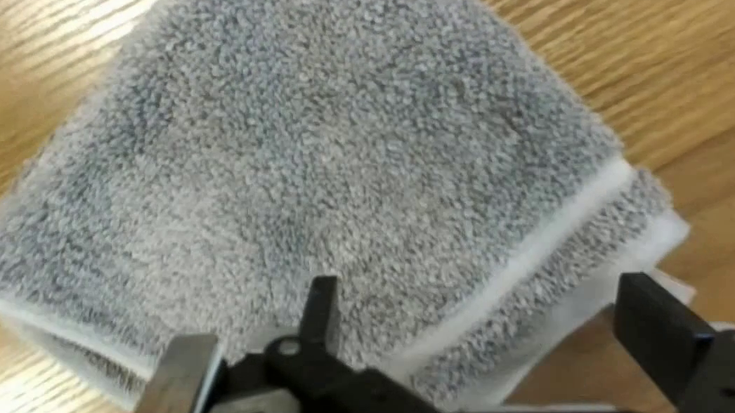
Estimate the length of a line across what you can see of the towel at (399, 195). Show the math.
True span ≈ 21.8 cm
Edge pixels: (5, 194), (668, 196)
Apparent span = √((668 − 5)² + (196 − 194)²) = 663 px
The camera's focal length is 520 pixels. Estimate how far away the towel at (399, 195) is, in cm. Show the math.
Depth = focal length × true span ÷ apparent span = 520 × 21.8 ÷ 663 = 17.1 cm
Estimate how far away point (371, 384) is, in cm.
9.4
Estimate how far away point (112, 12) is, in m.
0.155
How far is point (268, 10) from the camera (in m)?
0.158
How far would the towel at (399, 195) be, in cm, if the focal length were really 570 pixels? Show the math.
Depth = focal length × true span ÷ apparent span = 570 × 21.8 ÷ 663 = 18.7 cm
